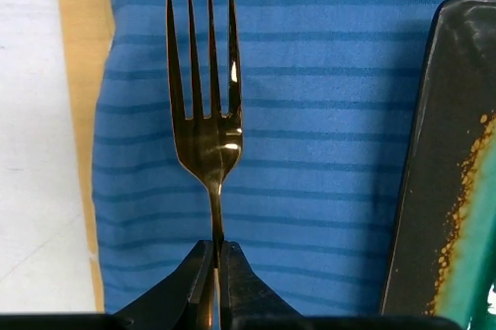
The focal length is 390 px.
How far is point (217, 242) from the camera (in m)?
0.146
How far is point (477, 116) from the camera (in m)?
0.120
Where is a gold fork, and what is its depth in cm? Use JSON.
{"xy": [207, 140], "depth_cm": 13.3}
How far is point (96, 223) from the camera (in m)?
0.162
